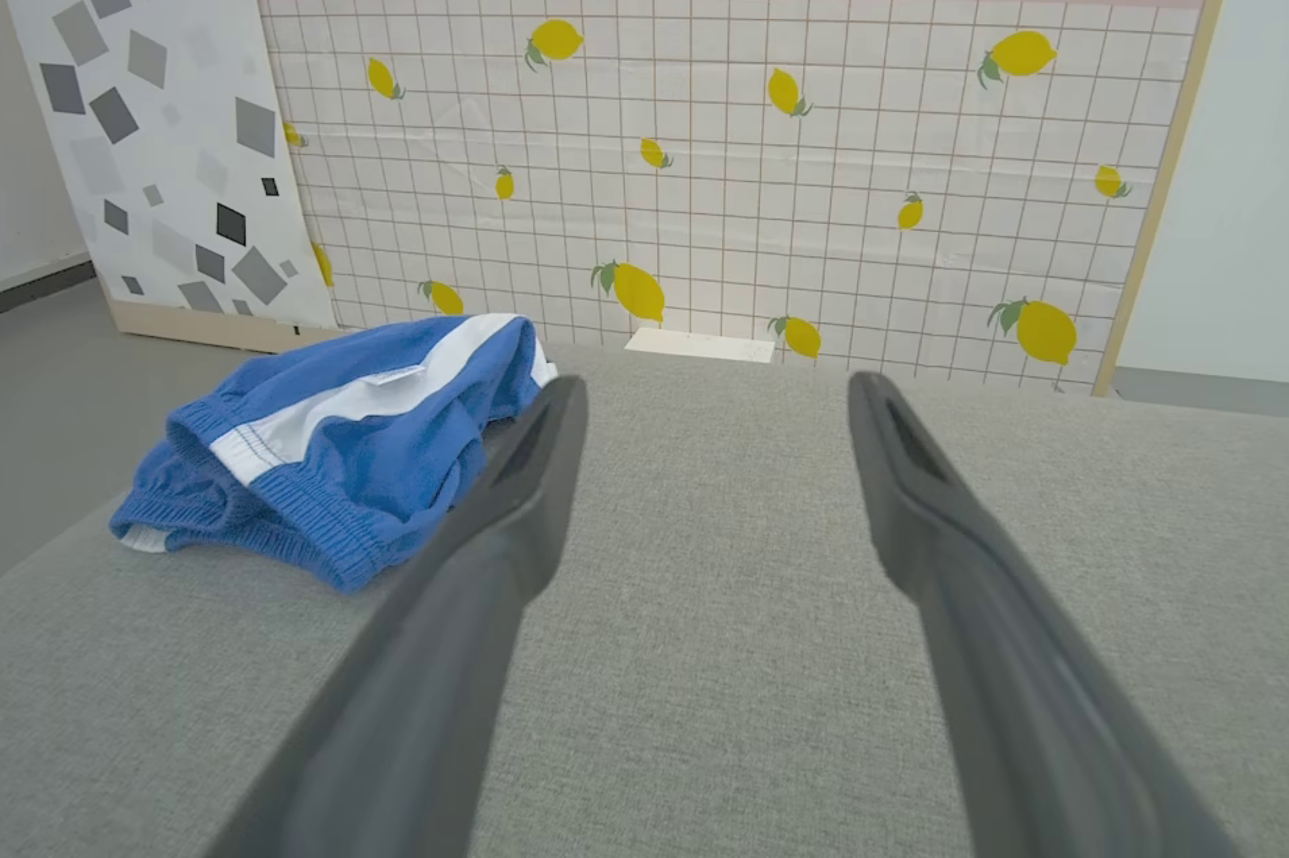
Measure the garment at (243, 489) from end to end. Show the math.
Physical span ≈ 18.1 cm
Edges: (111, 523), (483, 429)
Apparent span = √((483 − 111)² + (523 − 429)²) = 384 px
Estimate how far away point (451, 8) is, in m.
0.92
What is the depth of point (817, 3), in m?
0.82
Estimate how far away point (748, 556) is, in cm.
30.0
